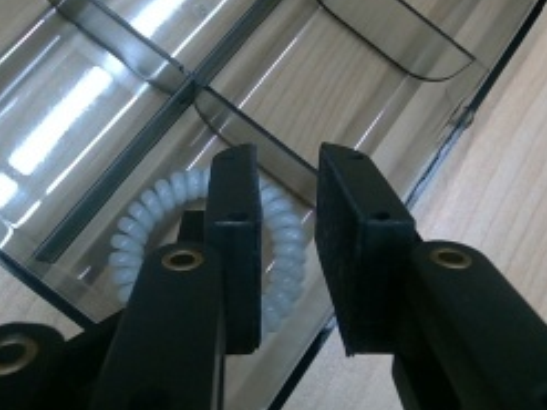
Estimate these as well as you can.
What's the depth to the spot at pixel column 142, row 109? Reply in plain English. The spot at pixel column 142, row 109 sits about 0.145 m away.
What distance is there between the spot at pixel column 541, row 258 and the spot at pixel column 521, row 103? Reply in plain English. 0.056 m or so.
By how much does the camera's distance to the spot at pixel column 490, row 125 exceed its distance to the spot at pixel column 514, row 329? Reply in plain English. Roughly 0.109 m.
